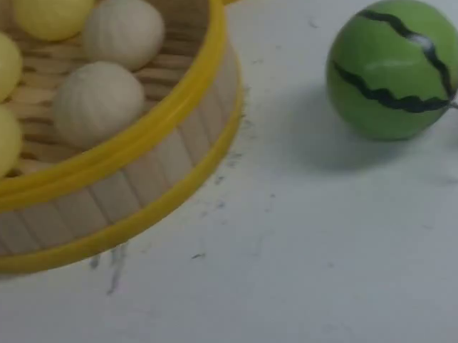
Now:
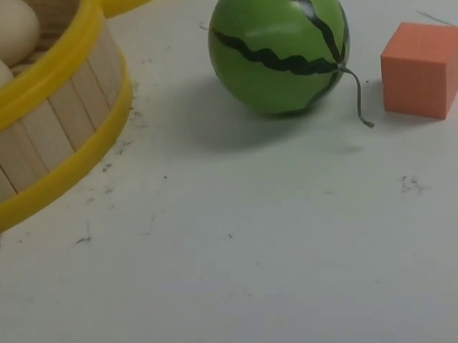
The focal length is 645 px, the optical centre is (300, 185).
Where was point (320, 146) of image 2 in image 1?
[424, 177]
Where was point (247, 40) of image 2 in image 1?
[366, 77]
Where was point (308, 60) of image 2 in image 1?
[422, 99]
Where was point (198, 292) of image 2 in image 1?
[306, 321]
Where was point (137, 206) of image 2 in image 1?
[251, 223]
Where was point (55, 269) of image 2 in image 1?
[179, 281]
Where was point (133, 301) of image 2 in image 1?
[248, 322]
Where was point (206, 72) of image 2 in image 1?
[316, 80]
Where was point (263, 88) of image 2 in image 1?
[373, 121]
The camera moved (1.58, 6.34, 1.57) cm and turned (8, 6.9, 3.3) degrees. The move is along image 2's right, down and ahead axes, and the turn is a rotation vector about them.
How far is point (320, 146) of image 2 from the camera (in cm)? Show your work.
Same point in image 1: (424, 177)
Lens distortion: small
With the camera's turn undone = (424, 177) rotated by (-8, -6.9, -3.3) degrees = (347, 262)
Parallax in y = 262 - 146 = 116 px
Pixels from centre = 262 - 185 = 77 px
Depth = (focal length * move down - pixels from centre * move ahead) / parallax = (645 * 6.34 - 77 * 1.57) / 116 = (4089.3 - 120.89) / 116 = 3968.41 / 116 = 34.2 cm
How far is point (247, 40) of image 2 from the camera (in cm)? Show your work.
Same point in image 1: (366, 77)
Lens distortion: small
With the camera's turn undone = (366, 77) rotated by (-8, -6.9, -3.3) degrees = (284, 167)
Parallax in y = 167 - 40 = 127 px
Pixels from centre = 167 - 185 = -18 px
Depth = (focal length * move down - pixels from centre * move ahead) / parallax = (645 * 6.34 - (-18) * 1.57) / 127 = (4089.3 - (-28.26)) / 127 = 4117.56 / 127 = 32.4 cm
